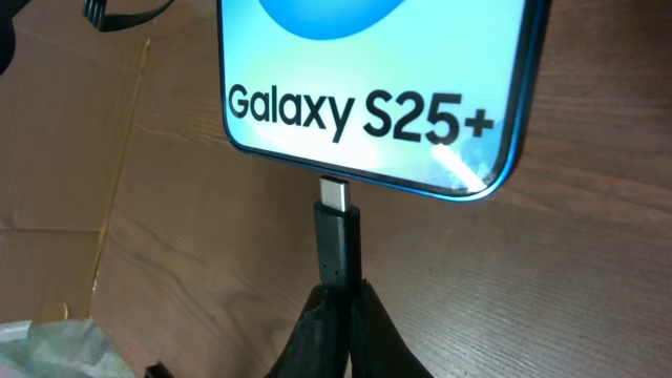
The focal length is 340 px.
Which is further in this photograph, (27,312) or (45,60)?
(27,312)

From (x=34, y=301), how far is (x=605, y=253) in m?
0.99

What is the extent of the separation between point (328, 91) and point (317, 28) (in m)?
0.01

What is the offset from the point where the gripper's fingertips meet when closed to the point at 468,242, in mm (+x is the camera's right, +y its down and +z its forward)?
(118, 12, 199)

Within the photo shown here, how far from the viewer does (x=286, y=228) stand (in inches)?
16.99

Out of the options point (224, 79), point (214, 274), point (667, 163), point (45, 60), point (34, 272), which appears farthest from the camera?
point (34, 272)

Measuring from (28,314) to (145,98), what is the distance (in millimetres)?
529

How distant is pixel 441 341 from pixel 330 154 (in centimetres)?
28.2

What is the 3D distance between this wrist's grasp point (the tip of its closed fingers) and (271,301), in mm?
363

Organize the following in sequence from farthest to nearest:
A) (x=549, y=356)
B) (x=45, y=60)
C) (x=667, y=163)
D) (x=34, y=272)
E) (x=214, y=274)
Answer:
1. (x=34, y=272)
2. (x=45, y=60)
3. (x=214, y=274)
4. (x=549, y=356)
5. (x=667, y=163)

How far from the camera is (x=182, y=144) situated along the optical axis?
62.1 centimetres

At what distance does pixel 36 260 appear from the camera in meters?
0.72

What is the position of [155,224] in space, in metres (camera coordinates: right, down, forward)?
(-0.336, 0.070, 0.645)

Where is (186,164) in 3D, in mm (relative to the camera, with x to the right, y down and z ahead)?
(-259, -41, 602)

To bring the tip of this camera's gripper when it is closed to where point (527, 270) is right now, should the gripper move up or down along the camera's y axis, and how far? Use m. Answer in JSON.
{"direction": "down", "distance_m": 0.030}

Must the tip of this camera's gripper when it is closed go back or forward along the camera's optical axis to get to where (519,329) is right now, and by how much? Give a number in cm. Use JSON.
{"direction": "forward", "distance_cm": 16.7}

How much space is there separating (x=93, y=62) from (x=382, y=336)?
889 millimetres

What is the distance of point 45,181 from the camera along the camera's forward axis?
0.70 metres

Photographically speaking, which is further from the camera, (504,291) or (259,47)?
(504,291)

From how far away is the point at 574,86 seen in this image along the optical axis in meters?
0.26

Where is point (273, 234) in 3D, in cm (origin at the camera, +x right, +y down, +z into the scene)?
(-7.7, 6.1, 44.4)

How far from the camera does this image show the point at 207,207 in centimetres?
54.6

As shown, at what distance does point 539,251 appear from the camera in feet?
0.85

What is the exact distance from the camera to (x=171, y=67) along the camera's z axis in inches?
26.96

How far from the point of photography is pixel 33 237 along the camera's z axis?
0.71m

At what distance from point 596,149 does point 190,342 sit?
572 mm

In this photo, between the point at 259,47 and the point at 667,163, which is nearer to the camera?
the point at 259,47
